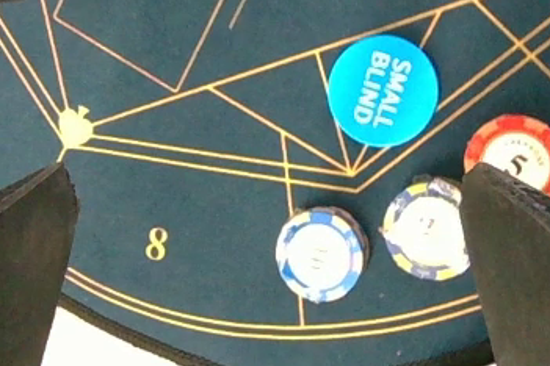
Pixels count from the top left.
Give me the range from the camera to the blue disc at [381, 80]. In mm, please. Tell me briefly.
The range from the camera to the blue disc at [381, 80] is 305 mm.
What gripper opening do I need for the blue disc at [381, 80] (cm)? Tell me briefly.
The blue disc at [381, 80] is roughly 4.9 cm across.
